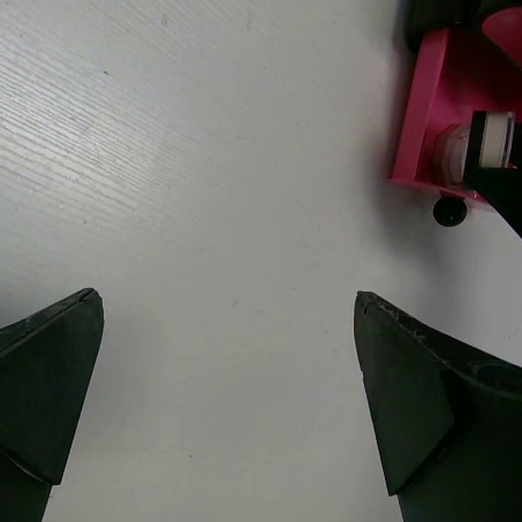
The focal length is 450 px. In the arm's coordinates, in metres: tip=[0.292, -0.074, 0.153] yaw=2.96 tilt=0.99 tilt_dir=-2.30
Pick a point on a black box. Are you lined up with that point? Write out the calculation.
Black box: pixel (436, 4)
Where the gripper would land if it went straight down: (82, 260)
Error right in the image ≈ 0.275 m
Error up in the image ≈ 0.199 m
Image right, in the arm's axes = (cos(yaw), sin(yaw)) = (cos(2.96), sin(2.96)) = (-0.984, 0.181)
Image up, in the arm's axes = (-sin(yaw), cos(yaw)) = (-0.181, -0.984)
Move = error right × image right + error up × image up = 0.275 × (-0.984, 0.181) + 0.199 × (-0.181, -0.984) = (-0.307, -0.146) m
Goal = tip + move = (0.292, -0.074) + (-0.307, -0.146) = (-0.015, -0.220) m
Length of the move = √((-0.307)² + (-0.146)²) = 0.340 m
Lined up (within 0.02 m)? 0.340 ≥ 0.02, so no
